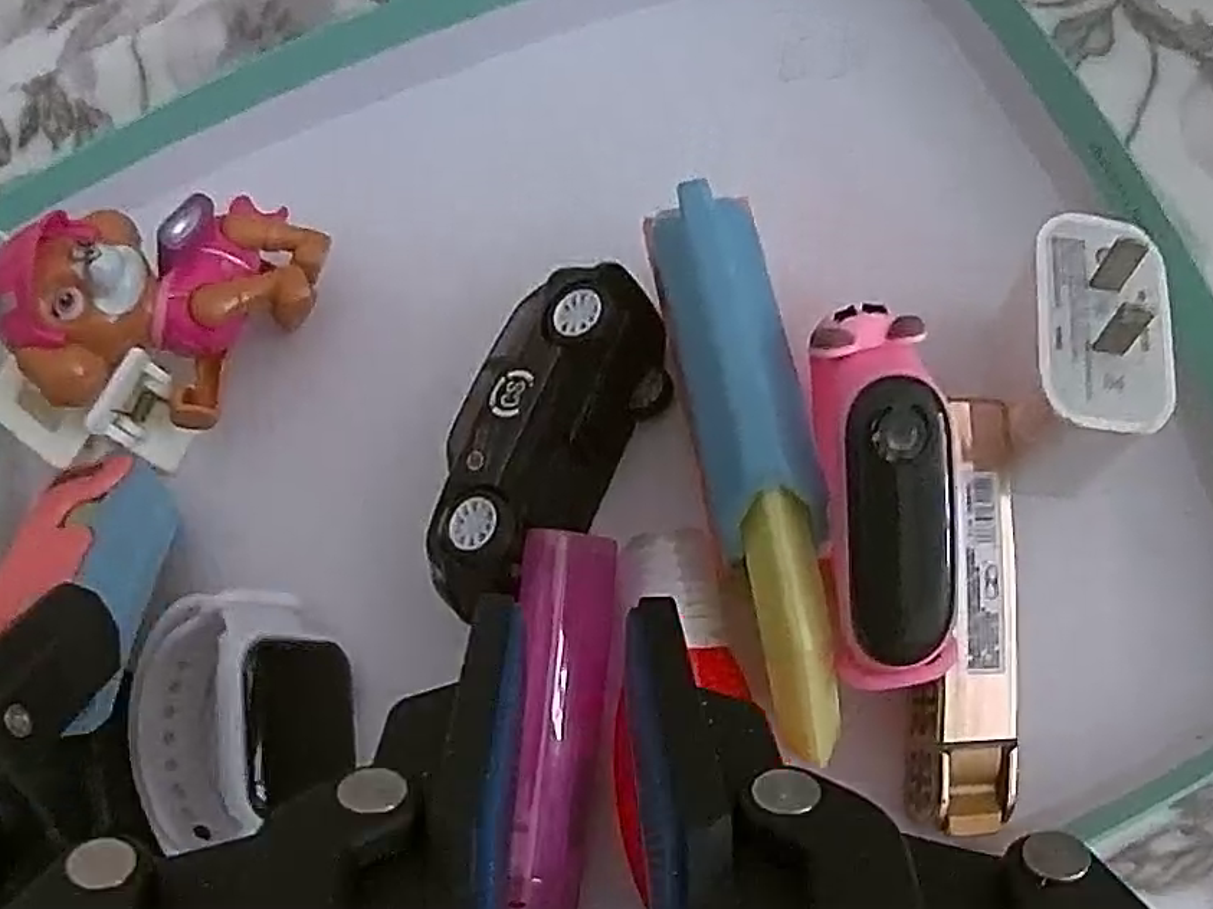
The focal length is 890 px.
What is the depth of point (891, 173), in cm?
20.2
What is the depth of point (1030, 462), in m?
0.154
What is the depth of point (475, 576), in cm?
15.4
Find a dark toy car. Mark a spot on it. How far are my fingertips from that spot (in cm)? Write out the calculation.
Where the fingertips would meet: at (569, 634), depth: about 12.9 cm
Dark toy car: at (550, 410), depth: about 16.3 cm
Ahead = object depth - fingertip depth = 16.3 - 12.9 = 3.4 cm
Right of the fingertips: about -0.3 cm
Down from the fingertips: about -3.3 cm
Total distance = sqrt(ahead^2 + right^2 + down^2) = sqrt(3.4^2 + (-0.3)^2 + (-3.3)^2) = 4.7 cm
